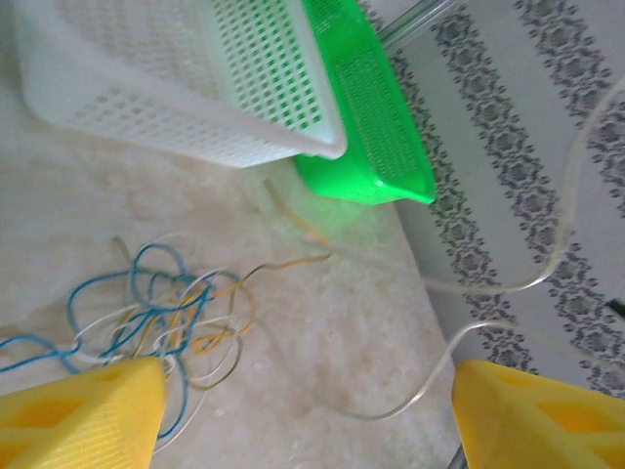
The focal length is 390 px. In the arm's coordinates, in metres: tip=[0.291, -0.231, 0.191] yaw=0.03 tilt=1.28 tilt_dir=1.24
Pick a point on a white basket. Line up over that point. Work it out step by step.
White basket: at (213, 80)
Going straight down, the gripper lands at: (23, 449)
Offset right in the picture: about 0.030 m
Offset up in the picture: about 0.347 m
Picture right, in the arm's axes = (cos(yaw), sin(yaw)) = (cos(0.03), sin(0.03)) = (1.000, 0.030)
Picture up, in the arm's axes = (-sin(yaw), cos(yaw)) = (-0.030, 1.000)
Move = offset right * picture right + offset up * picture up = 0.030 * (1.000, 0.030) + 0.347 * (-0.030, 1.000) = (0.020, 0.348) m
Goal = tip + move = (0.291, -0.231) + (0.020, 0.348) = (0.311, 0.117) m
Distance to move = sqrt(0.020^2 + 0.348^2) = 0.349 m
Lined up to begin with (within 0.02 m)? 0.349 >= 0.02, so no
